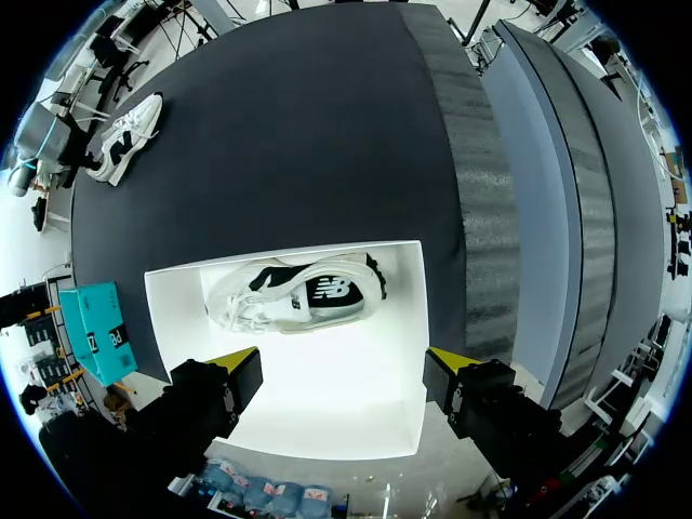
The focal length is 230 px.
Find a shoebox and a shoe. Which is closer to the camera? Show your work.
Shoebox: pixel (340, 395), depth ≈ 37.9 cm
Shoe: pixel (270, 294), depth ≈ 29.1 cm
Depths: 29.1 < 37.9
Closer: shoe
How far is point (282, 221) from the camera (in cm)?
36.0
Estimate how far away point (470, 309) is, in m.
0.350
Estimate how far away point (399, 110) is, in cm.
32.4
